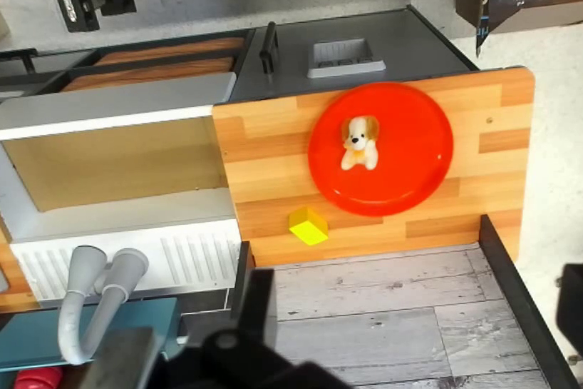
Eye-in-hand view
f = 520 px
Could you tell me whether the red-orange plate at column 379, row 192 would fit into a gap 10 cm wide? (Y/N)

N

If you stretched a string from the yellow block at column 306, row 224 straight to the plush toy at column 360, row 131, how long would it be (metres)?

0.160 m

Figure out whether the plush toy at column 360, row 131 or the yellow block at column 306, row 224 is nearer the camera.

the plush toy

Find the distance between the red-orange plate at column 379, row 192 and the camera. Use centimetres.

68.3 cm

